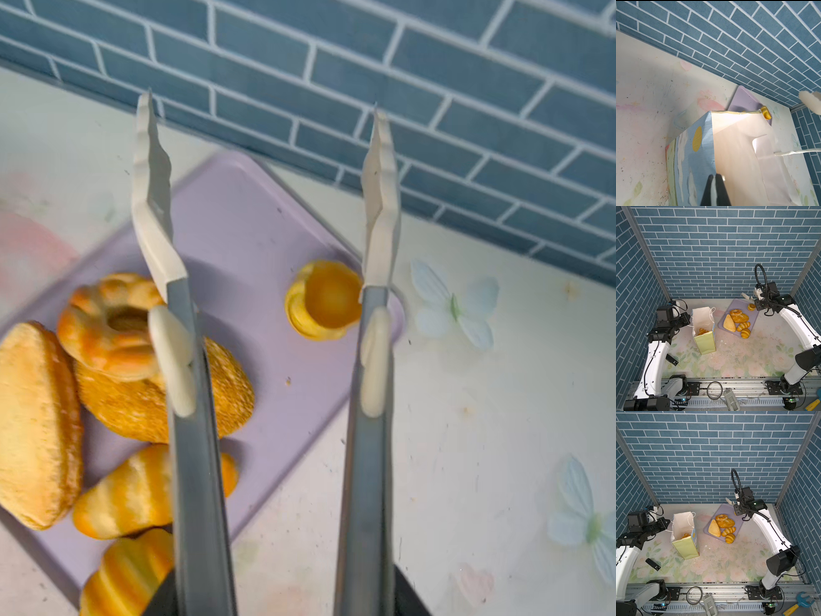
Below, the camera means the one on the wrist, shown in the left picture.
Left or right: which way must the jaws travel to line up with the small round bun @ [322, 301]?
right

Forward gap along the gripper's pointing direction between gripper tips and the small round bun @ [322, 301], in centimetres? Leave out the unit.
29.2

